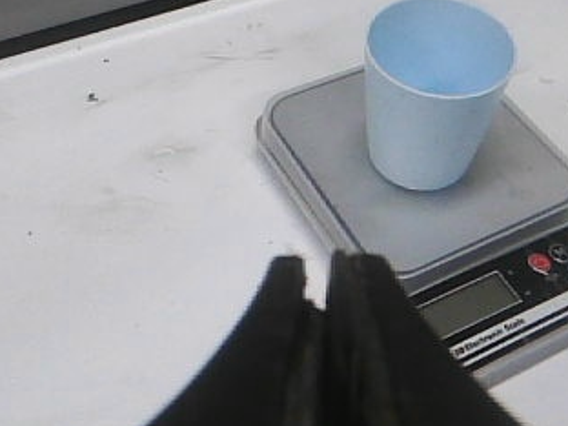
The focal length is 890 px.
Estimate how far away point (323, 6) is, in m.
0.644
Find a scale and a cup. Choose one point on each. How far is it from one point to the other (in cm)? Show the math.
Scale: pixel (503, 257), depth ≈ 46.7 cm
Cup: pixel (437, 59), depth ≈ 47.7 cm
Offset across the image ≈ 10.9 cm
Depth offset = 47.7 - 46.7 = 1.0 cm
Total distance = sqrt(offset across the image^2 + depth offset^2) = sqrt(10.9^2 + 1.0^2) = 10.9 cm
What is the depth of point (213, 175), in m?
0.524
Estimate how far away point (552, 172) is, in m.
0.494
